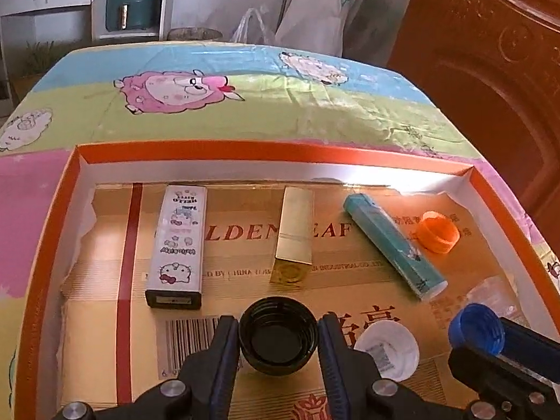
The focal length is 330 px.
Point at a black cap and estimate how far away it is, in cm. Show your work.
Location: (277, 339)
Endpoints: (278, 296), (278, 376)
Size in pixels = 376 - 296 = 80 px
Actual size: about 3.1 cm
Depth = focal length * actual size / size in pixels = 330 * 3.1 / 80 = 12.8 cm
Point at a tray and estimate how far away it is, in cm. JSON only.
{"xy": [47, 240], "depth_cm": 12.4}
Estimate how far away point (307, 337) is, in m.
0.123
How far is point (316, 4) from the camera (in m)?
1.063
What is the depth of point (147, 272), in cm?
15.2
